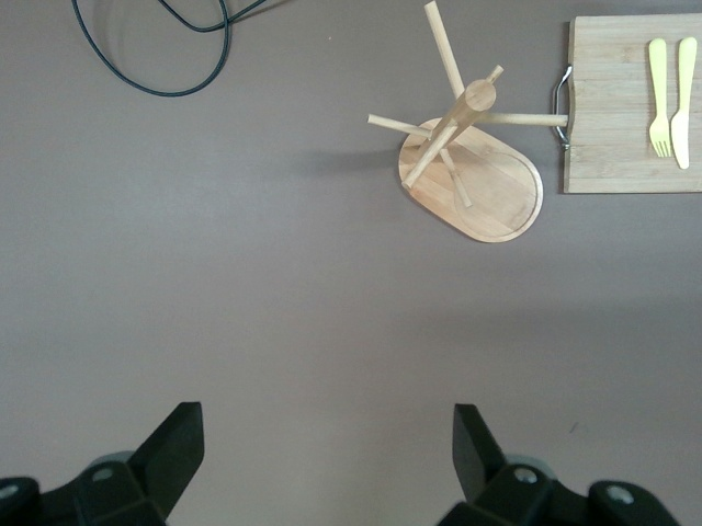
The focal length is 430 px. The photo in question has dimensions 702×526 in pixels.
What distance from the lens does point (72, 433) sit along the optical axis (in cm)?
67.0

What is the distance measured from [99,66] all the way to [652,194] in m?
0.826

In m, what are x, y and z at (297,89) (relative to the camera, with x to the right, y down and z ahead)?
(-0.082, -0.257, 0.610)

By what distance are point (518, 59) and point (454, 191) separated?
206mm

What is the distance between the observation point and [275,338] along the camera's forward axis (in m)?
0.649

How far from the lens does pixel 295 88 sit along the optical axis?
0.610 meters

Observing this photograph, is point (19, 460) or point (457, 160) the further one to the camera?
point (19, 460)

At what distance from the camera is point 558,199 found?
619mm

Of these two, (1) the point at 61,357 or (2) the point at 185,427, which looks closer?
(2) the point at 185,427

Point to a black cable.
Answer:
(168, 93)

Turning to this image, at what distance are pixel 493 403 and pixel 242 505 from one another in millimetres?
430

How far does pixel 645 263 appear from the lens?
2.054 ft

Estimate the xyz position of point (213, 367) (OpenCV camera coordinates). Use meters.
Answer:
(-0.218, 0.154, 0.655)

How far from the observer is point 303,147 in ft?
2.029

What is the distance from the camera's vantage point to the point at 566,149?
0.599m

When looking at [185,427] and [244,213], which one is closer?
[185,427]

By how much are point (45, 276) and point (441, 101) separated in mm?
650

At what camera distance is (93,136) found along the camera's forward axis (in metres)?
0.622
